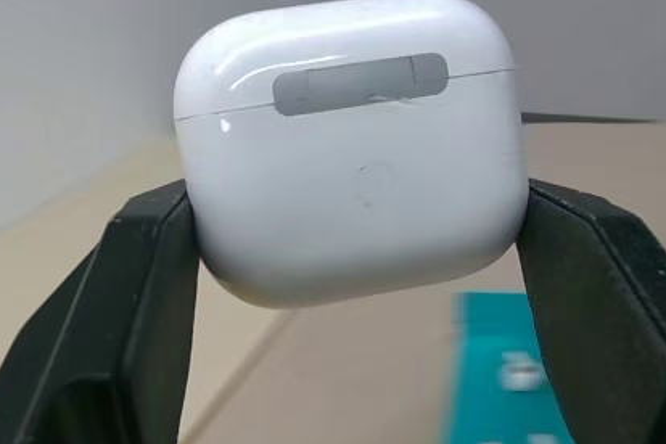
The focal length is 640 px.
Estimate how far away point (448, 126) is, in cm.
8.8
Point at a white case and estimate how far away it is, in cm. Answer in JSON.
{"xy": [348, 129], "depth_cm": 8.7}
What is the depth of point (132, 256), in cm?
7.4
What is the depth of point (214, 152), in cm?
8.7
